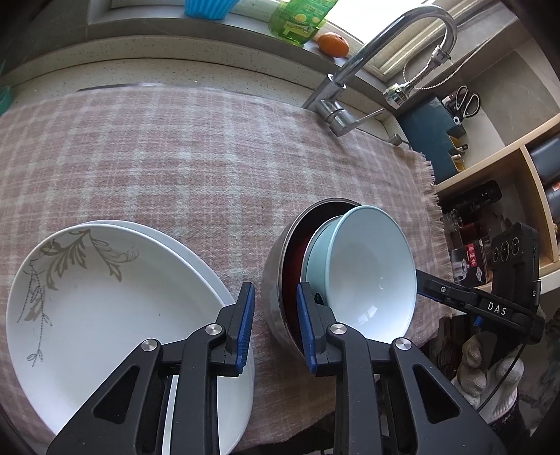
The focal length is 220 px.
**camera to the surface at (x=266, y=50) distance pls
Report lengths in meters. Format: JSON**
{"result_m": 0.308}

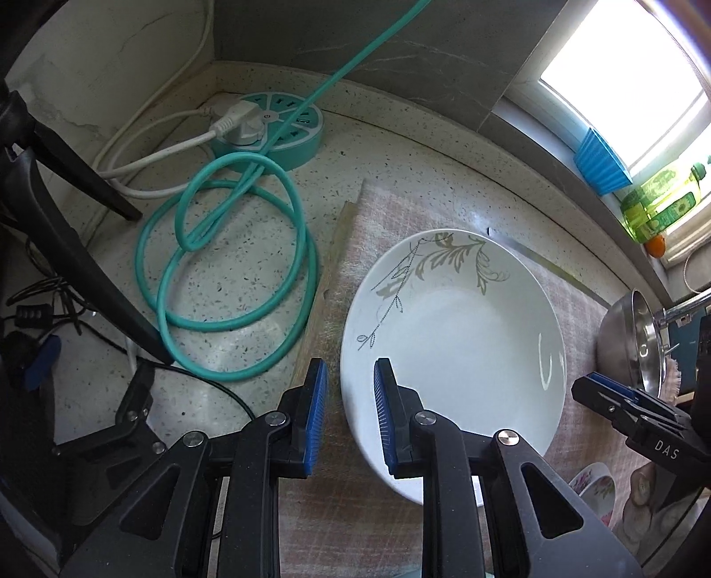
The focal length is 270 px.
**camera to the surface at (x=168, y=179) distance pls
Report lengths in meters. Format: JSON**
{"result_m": 0.202}

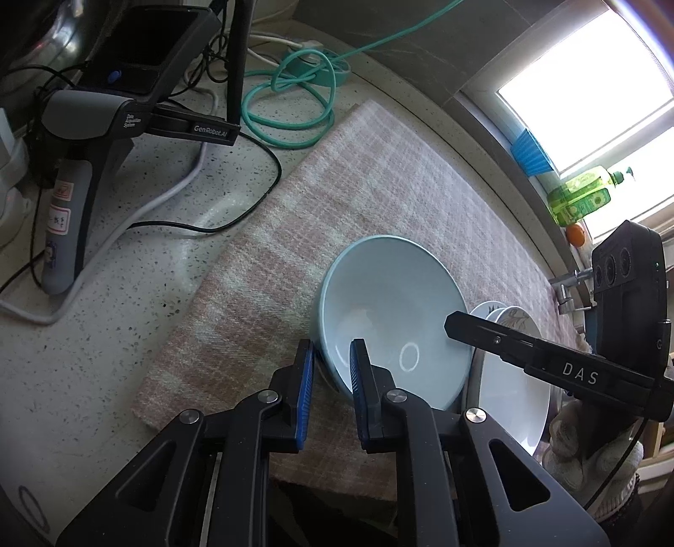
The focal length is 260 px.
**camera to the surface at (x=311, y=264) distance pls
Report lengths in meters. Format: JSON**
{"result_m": 0.191}

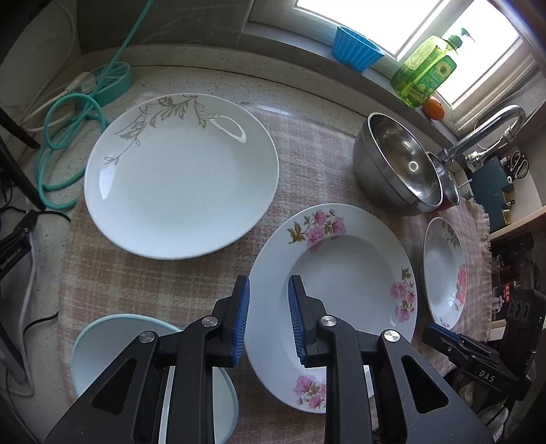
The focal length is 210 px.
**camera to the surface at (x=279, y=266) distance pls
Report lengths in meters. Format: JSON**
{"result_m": 0.161}

